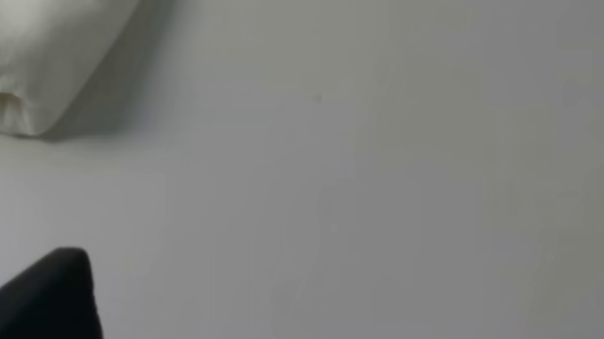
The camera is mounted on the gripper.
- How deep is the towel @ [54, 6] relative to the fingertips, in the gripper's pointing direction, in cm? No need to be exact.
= 38
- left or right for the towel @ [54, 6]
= left
